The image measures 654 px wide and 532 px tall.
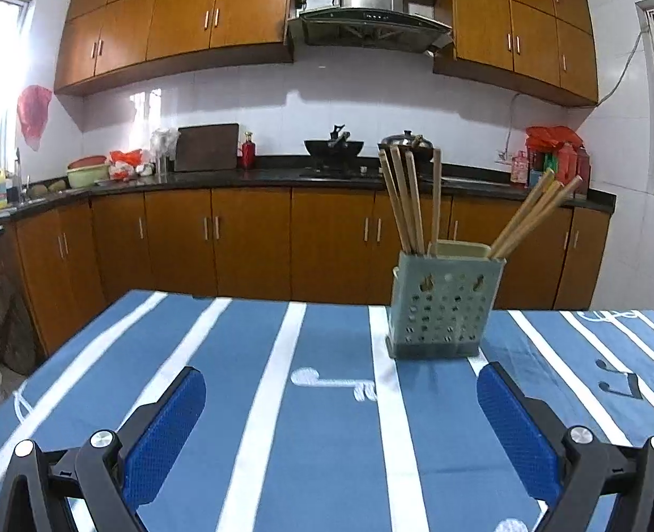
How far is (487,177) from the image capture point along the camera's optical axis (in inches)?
77.79

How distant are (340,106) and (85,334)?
73.97 inches

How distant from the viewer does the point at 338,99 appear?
1.851m

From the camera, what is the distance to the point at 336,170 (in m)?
1.639

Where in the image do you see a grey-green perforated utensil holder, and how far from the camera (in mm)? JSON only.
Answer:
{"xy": [441, 308], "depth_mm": 391}

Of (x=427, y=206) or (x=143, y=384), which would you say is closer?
(x=143, y=384)

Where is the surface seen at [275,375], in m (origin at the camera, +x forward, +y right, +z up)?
(0.375, -0.063, -0.131)

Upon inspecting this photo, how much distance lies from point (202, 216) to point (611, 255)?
94.76 inches

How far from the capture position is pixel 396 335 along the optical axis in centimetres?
40.7

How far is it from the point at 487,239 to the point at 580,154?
101.2 centimetres

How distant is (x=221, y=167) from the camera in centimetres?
190.5

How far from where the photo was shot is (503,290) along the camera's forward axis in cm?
164.3

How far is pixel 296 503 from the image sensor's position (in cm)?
21.1

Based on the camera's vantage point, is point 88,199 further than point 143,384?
Yes

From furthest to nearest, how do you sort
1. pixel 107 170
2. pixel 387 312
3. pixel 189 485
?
1. pixel 107 170
2. pixel 387 312
3. pixel 189 485

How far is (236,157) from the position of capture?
6.263 feet

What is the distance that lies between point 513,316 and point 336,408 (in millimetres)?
392

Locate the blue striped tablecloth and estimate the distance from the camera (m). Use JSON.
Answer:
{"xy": [327, 438], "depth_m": 0.284}

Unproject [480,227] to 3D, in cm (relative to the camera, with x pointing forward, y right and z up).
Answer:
(153.2, 77.7, 19.7)
